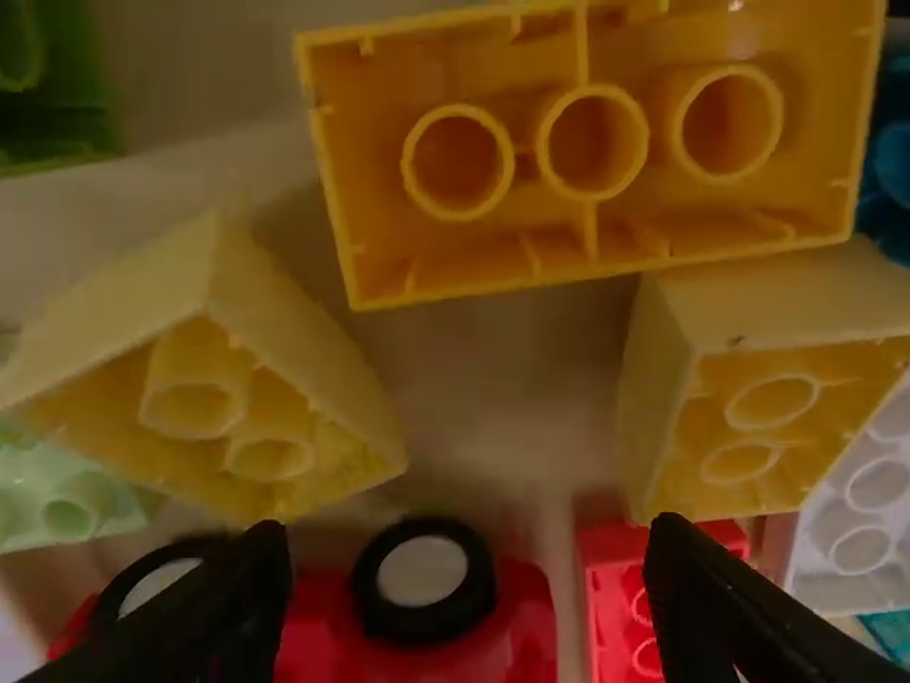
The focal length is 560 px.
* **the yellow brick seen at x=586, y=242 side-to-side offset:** Right by 1.7 centimeters
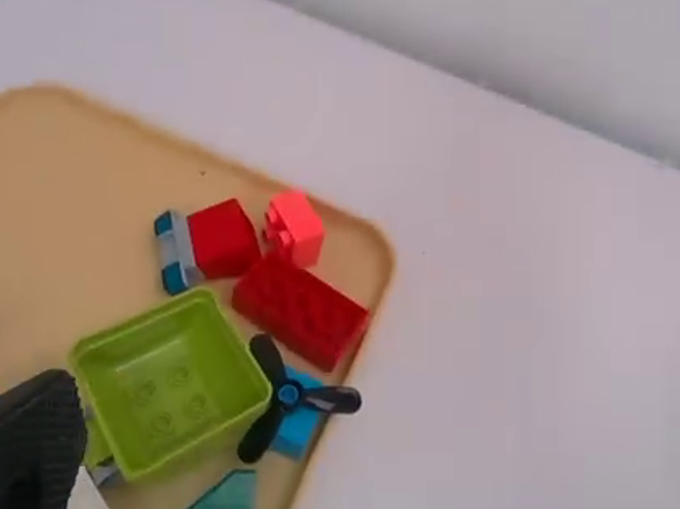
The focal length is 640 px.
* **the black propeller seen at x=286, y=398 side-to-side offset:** Left by 4.8 centimeters
